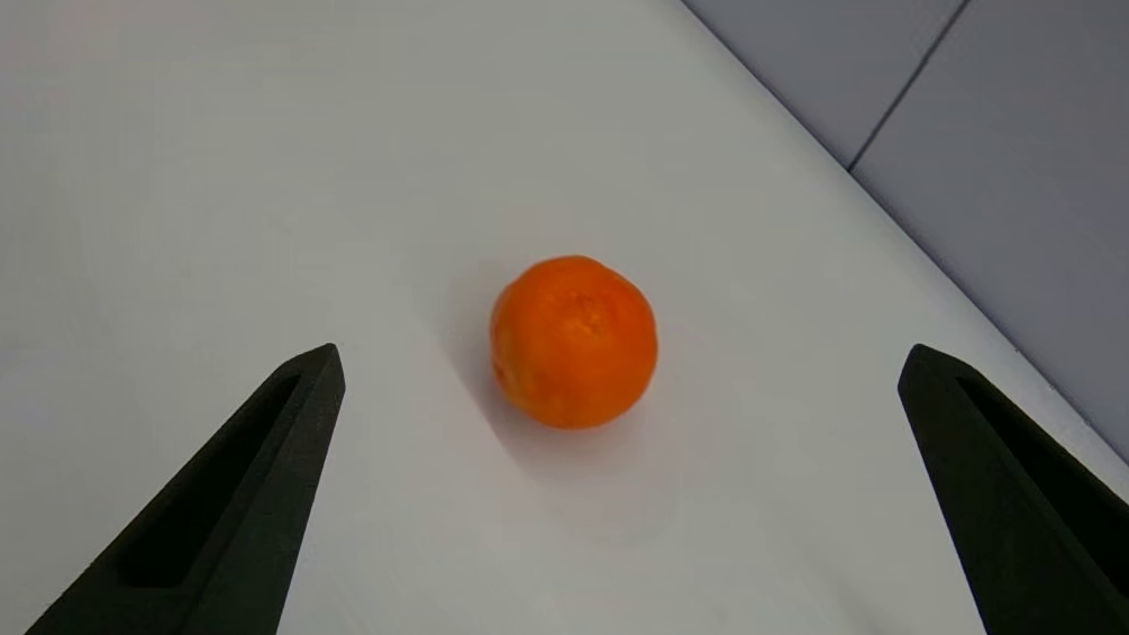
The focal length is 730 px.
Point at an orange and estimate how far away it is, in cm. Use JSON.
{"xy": [573, 319], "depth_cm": 30.7}
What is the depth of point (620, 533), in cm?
33.9
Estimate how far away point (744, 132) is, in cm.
50.2
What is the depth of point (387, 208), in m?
0.415
